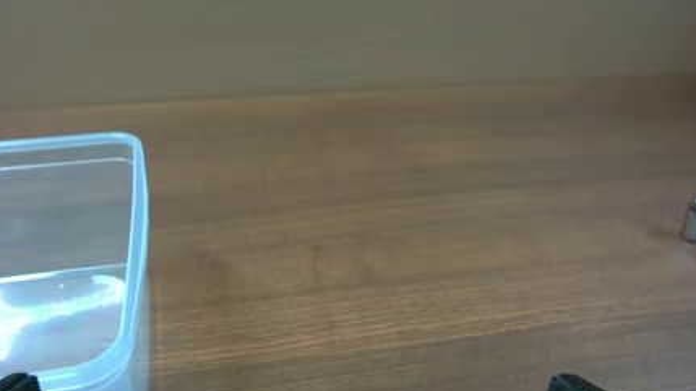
If I drew a straight line from the point at (341, 65) to the point at (416, 164), how long would it be in centimetres? Number only. 19.2
In this picture, how far from the camera is the point at (575, 67) in centimetres? Number only. 71.0
I need to know which of the point at (377, 341) and the point at (416, 164) is farther from the camera. point at (416, 164)
I'd like to know the distance between the point at (575, 67) and the point at (484, 200). [centimetres] Number only. 35.1
Distance of the point at (341, 65) from the lens in centimetres? Number only. 62.9
Roughly how far is the point at (455, 386) from the point at (338, 18) in the actual scene in centimetres? Number only. 43.3
From the camera's point of view, which is nearer: the point at (455, 386) or the point at (338, 18)? point at (455, 386)
the depth at the point at (484, 200) in centimetres? Number only. 45.8
